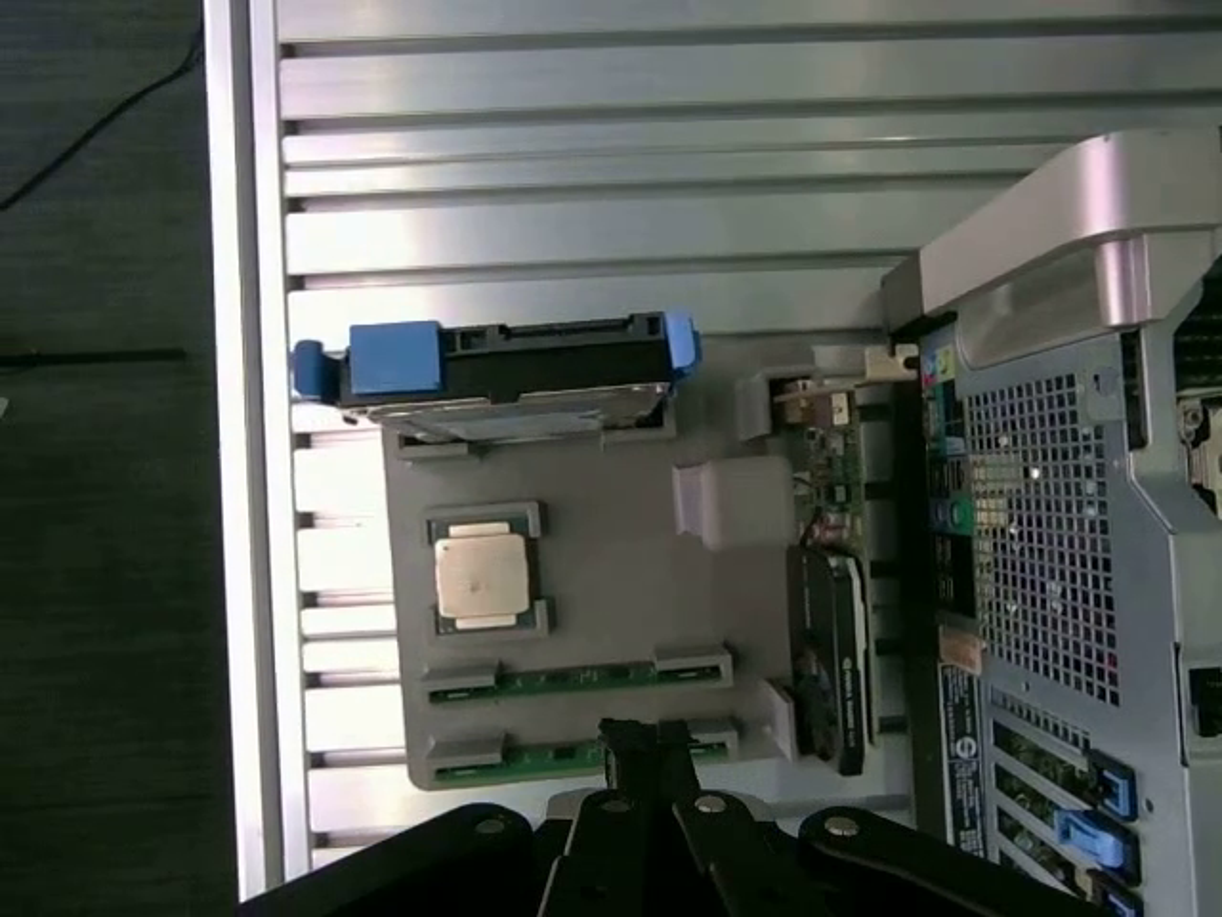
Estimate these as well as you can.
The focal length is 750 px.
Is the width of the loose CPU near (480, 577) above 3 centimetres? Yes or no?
yes
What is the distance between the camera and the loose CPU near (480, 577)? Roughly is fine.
36 centimetres
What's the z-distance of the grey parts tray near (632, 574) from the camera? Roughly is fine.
37 centimetres
